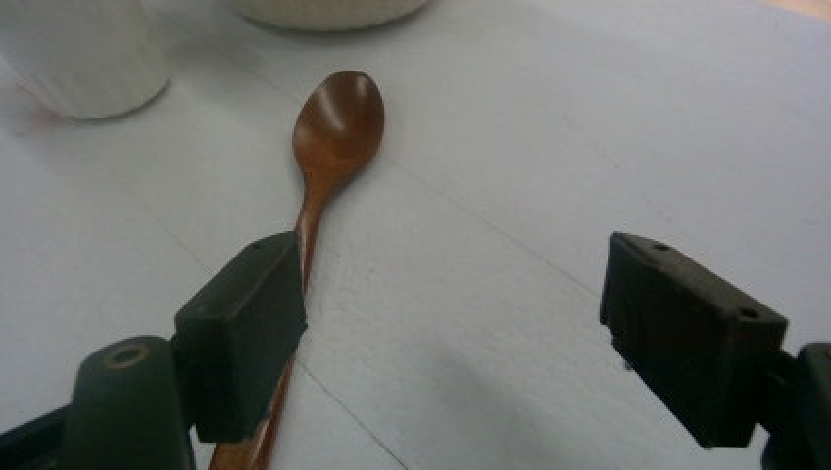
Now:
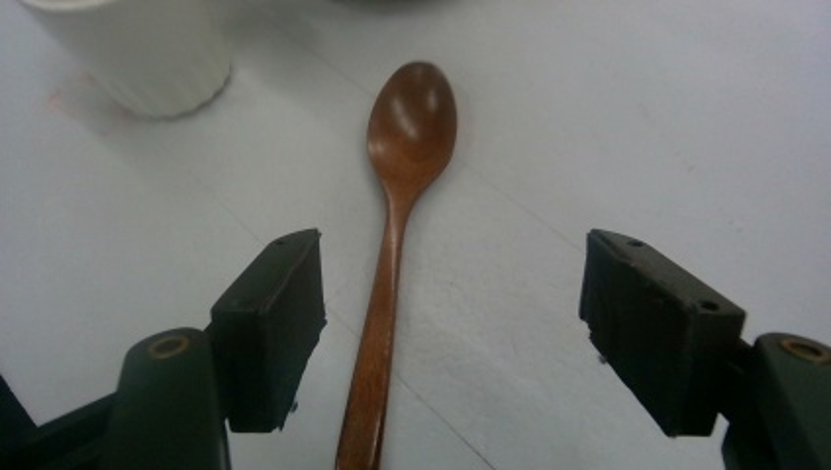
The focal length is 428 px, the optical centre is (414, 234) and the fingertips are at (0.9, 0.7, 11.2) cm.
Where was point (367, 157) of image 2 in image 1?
[292, 154]
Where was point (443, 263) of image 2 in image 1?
[365, 251]
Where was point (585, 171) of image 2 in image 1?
[513, 169]
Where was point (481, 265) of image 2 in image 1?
[404, 252]
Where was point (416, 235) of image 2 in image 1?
[338, 225]
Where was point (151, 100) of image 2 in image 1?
[78, 101]
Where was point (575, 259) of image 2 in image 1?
[505, 247]
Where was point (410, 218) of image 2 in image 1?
[331, 206]
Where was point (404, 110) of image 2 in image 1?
[333, 108]
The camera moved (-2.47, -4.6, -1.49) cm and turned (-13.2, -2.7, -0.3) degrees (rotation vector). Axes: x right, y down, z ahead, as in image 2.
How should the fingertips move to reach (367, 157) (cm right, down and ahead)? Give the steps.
Match in image 1: (292, 154)
Lens distortion: small
Without the rotation = (292, 154) rotated by (13.2, 2.7, 0.3) degrees = (306, 46)
Shift in y = 46 - 157 = -111 px
Pixels from centre = 46 - 234 = -188 px
Depth = (focal length * move down - pixels from centre * move ahead) / shift = (428 * (-4.6) - (-188) * (-1.49)) / (-111) = (-1968.8 - 280.12) / (-111) = -2248.92 / (-111) = 20.3 cm
Right of the camera = (x - centre x) * depth / focal length = (367 - 414) * 20.3 / 428 = -2.2 cm
Down from the camera = (y - centre y) * depth / focal length = (157 - 234) * 20.3 / 428 = -3.7 cm
From the fingertips = (right, down, depth) - fingertips = (-2.2, -3.7, 20.3) - (0.9, 0.7, 11.2) = (-3.1, -4.4, 9.1) cm
Between the fingers? no
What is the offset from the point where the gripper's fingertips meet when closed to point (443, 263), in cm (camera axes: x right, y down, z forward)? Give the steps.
Match in image 1: (365, 251)
Lens distortion: small
Without the rotation = (365, 251) rotated by (13.2, 2.7, 0.3) degrees = (385, 151)
Shift in y = 151 - 263 = -112 px
Pixels from centre = 151 - 234 = -83 px
Depth = (focal length * move down - pixels from centre * move ahead) / shift = (428 * (-4.6) - (-83) * (-1.49)) / (-112) = (-1968.8 - 123.67) / (-112) = -2092.47 / (-112) = 18.7 cm
Right of the camera = (x - centre x) * depth / focal length = (443 - 414) * 18.7 / 428 = 1.3 cm
Down from the camera = (y - centre y) * depth / focal length = (263 - 234) * 18.7 / 428 = 1.3 cm
From the fingertips = (right, down, depth) - fingertips = (1.3, 1.3, 18.7) - (0.9, 0.7, 11.2) = (0.4, 0.6, 7.5) cm
Between the fingers? no
